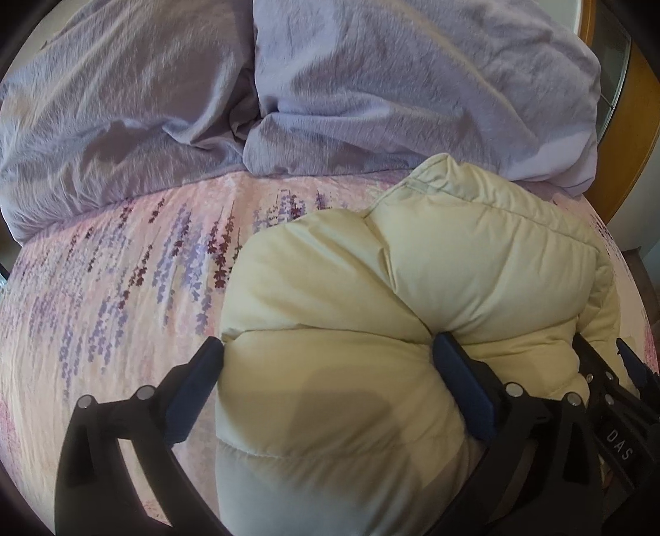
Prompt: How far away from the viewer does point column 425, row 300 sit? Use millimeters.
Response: 94

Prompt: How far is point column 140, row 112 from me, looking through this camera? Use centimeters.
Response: 16.8

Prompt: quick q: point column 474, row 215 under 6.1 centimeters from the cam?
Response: nope

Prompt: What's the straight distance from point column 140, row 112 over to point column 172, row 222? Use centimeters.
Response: 12.9

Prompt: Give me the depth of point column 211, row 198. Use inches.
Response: 9.2

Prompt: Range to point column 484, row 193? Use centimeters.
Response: 9.0

